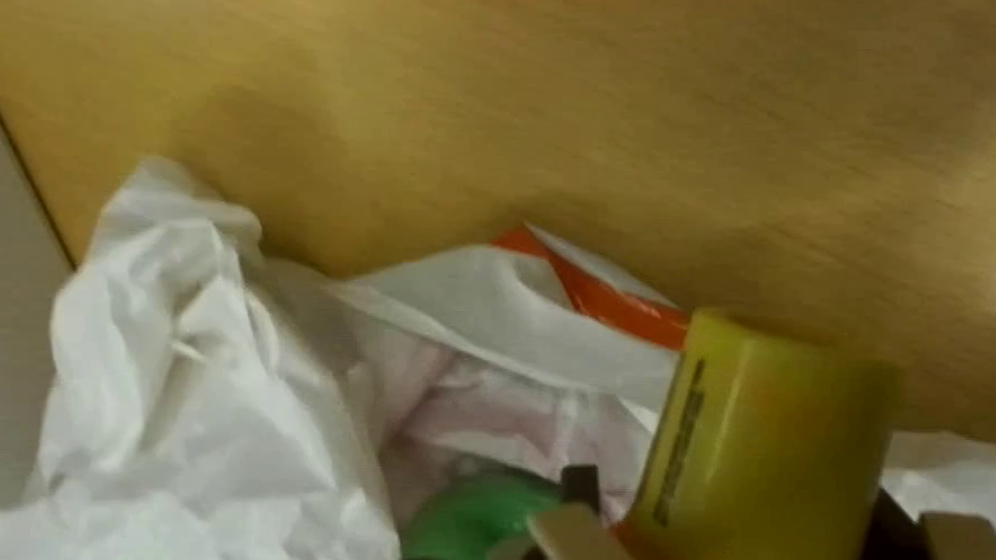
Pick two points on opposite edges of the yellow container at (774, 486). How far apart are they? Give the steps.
Real size: about 3.9 cm
Edges: (643, 473), (864, 539)
Apparent size = sqrt((864 - 643)^2 + (539 - 473)^2) = 231 px
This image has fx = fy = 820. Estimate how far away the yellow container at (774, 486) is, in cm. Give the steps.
Distance = focal length * real size / apparent size = 820 * 3.9 / 231 = 13.8 cm
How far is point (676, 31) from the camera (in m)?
0.240
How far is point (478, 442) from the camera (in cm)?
28.9
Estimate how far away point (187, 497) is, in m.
0.281
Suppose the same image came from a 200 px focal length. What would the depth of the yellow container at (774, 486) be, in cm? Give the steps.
Distance = focal length * real size / apparent size = 200 * 3.9 / 231 = 3.4 cm
